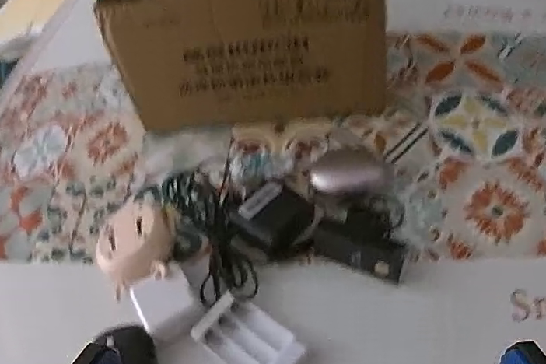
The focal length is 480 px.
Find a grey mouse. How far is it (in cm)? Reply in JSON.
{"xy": [340, 172], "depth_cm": 36.8}
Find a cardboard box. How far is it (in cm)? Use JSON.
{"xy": [257, 17], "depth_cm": 33.9}
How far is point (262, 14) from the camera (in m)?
0.336
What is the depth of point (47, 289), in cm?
36.6
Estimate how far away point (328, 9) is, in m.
0.334
